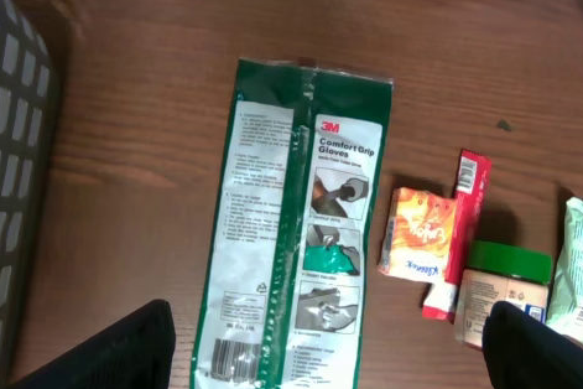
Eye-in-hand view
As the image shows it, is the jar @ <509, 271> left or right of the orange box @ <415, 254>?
right
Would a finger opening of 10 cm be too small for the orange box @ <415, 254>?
no
